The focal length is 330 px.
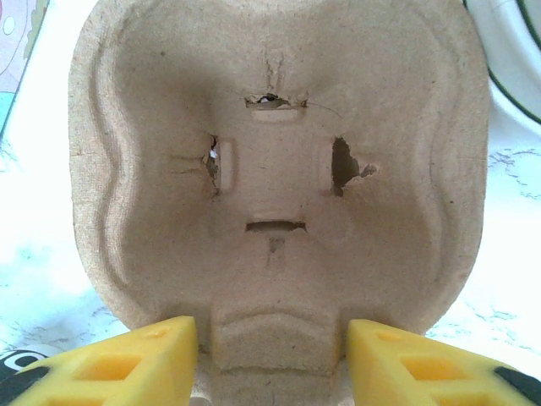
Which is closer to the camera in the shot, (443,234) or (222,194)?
(443,234)

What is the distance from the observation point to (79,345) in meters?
0.21

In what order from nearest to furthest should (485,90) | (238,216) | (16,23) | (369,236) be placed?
(485,90)
(369,236)
(238,216)
(16,23)

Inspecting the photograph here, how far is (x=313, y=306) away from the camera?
8.7 cm

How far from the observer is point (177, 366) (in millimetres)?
77

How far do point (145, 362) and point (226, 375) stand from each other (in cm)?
2.8

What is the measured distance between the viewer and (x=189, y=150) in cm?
11.3

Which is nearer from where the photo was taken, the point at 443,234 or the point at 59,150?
the point at 443,234

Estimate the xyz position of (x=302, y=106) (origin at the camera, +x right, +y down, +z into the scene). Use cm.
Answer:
(1.2, -3.8, 12.6)

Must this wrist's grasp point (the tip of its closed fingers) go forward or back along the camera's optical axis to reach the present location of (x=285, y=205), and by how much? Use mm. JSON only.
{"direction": "forward", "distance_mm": 37}

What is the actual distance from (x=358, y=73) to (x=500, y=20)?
0.124ft

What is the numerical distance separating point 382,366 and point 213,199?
0.08 meters

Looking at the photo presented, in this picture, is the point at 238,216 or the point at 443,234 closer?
the point at 443,234

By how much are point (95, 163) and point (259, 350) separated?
0.06m

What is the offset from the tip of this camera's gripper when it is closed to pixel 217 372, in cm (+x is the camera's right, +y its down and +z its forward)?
(-1.4, 0.8, -0.6)

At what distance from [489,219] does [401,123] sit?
13.8cm

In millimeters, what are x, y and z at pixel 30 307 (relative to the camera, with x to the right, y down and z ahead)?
(-150, 64, 206)

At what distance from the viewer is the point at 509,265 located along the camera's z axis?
197 millimetres

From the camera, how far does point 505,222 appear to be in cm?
19.5

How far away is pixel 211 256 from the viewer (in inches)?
4.32

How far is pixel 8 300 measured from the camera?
206 millimetres

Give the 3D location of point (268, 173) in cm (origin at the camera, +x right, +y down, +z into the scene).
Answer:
(-0.1, -1.2, 13.1)

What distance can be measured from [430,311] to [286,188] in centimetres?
6.6

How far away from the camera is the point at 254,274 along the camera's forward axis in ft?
0.33

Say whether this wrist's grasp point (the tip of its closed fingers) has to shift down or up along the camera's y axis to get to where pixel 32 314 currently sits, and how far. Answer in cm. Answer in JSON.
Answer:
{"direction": "down", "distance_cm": 3.2}

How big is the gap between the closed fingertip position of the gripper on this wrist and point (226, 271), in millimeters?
23

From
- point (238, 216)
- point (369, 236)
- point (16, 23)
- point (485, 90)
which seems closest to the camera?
point (485, 90)
